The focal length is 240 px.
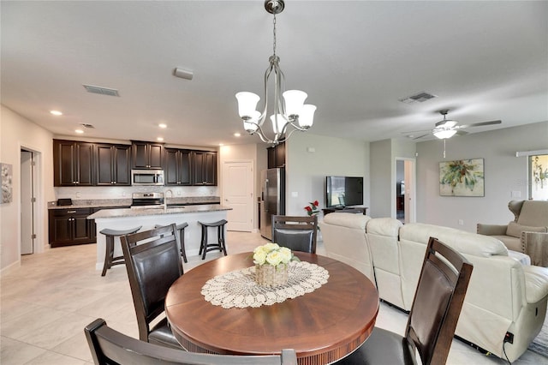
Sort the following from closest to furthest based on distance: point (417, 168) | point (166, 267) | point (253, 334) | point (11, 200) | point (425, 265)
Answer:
point (253, 334) < point (425, 265) < point (166, 267) < point (11, 200) < point (417, 168)

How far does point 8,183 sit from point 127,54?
3.23 metres

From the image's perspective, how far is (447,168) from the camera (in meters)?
6.19

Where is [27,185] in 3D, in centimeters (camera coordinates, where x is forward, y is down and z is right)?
(462, 6, -472)

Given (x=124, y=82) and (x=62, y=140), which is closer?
(x=124, y=82)

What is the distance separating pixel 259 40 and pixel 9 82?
2.99m

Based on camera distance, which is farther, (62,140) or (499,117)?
(62,140)

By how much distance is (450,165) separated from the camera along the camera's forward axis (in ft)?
20.0

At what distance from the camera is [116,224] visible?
13.0 ft

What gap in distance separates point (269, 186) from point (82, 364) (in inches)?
174

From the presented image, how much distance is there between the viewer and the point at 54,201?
17.7ft

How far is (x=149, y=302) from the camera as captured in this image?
1451 mm

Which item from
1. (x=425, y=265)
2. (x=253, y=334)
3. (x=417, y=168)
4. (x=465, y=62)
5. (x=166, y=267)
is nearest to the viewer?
(x=253, y=334)

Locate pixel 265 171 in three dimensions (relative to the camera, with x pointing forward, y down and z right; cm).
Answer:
(602, -27, -20)

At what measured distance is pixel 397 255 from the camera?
7.66 feet

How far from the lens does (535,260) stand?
2988mm

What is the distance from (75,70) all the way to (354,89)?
3.13 metres

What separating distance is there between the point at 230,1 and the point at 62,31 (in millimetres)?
1382

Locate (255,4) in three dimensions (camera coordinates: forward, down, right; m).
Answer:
(1.61, -1.19, -0.12)

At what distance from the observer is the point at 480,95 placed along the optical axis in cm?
326

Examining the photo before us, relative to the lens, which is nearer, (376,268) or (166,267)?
(166,267)

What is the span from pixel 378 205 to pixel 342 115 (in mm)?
3339

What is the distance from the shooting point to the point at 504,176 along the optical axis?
5219mm
